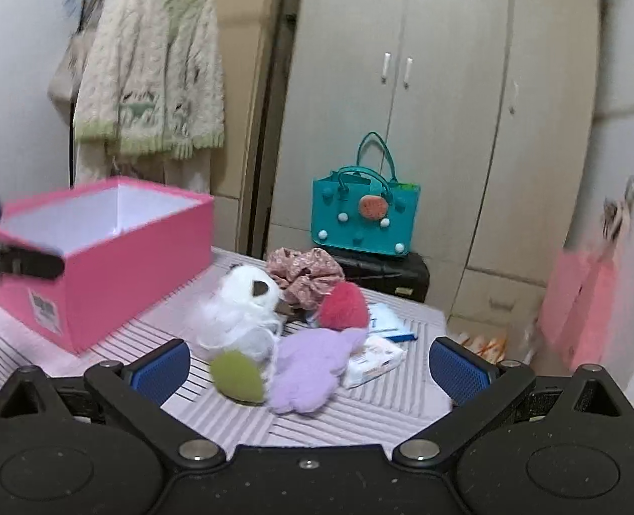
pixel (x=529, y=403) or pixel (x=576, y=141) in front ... pixel (x=529, y=403)
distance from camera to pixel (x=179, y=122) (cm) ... 112.0
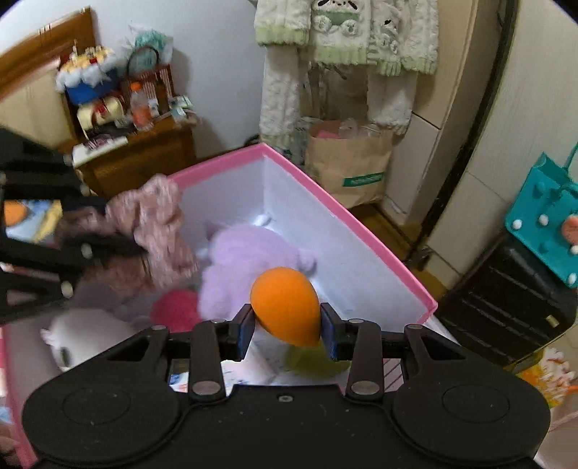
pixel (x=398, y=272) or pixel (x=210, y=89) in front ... pixel (x=398, y=272)
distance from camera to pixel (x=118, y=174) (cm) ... 77.2
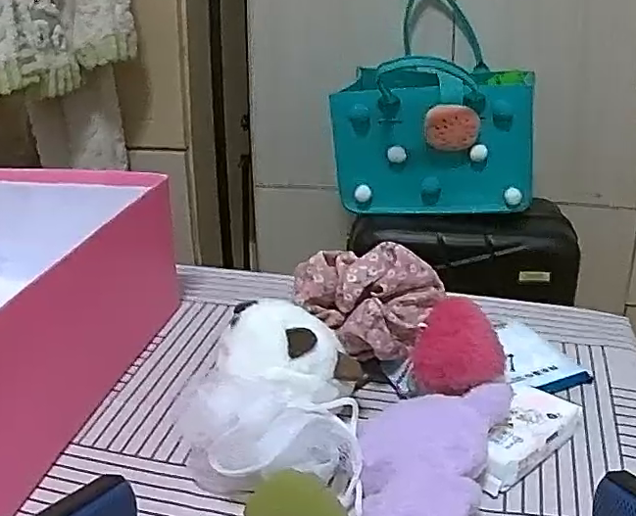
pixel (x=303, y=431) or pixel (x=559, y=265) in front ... pixel (x=303, y=431)
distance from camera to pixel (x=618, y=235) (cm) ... 121.0
